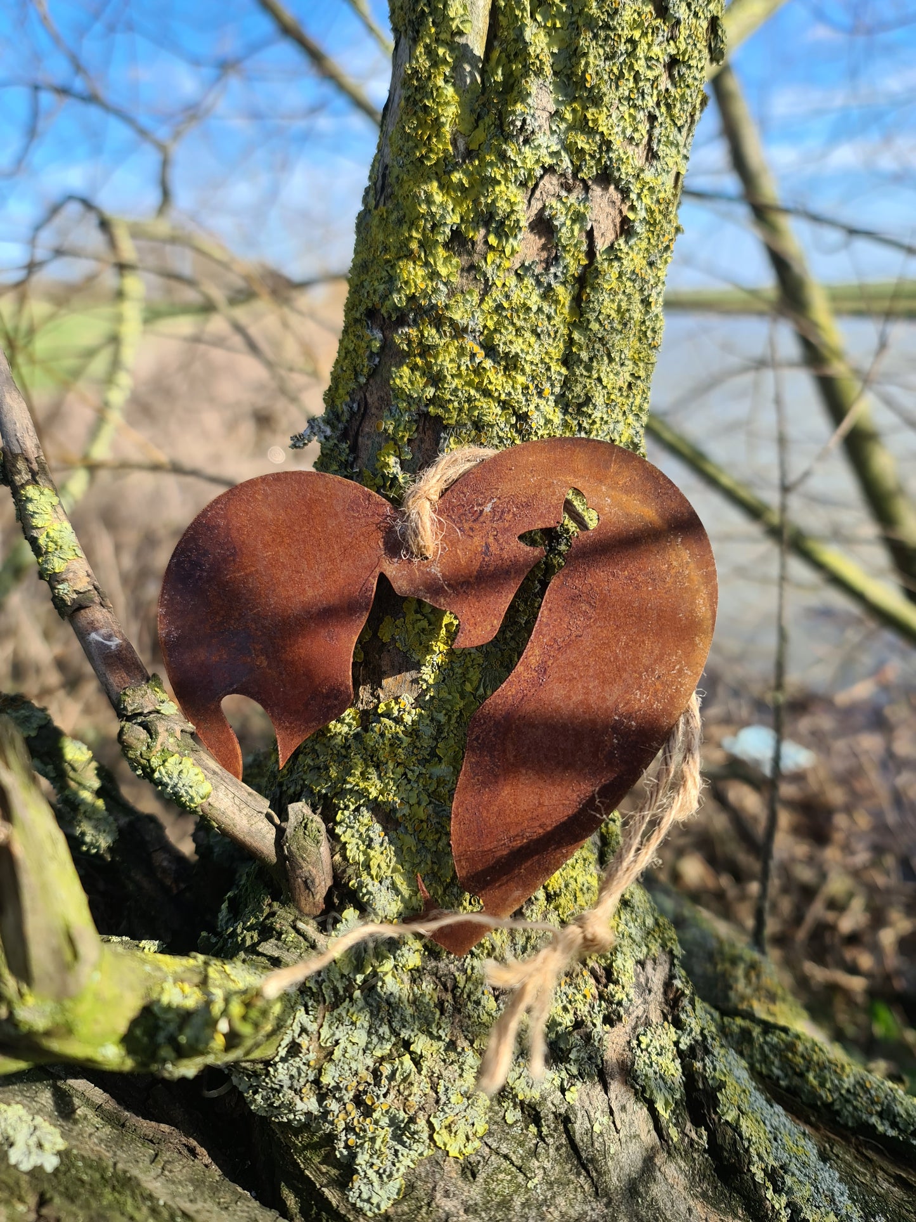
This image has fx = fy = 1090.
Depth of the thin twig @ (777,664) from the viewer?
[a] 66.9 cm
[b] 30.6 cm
[b]

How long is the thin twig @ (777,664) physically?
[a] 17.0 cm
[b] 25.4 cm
[a]

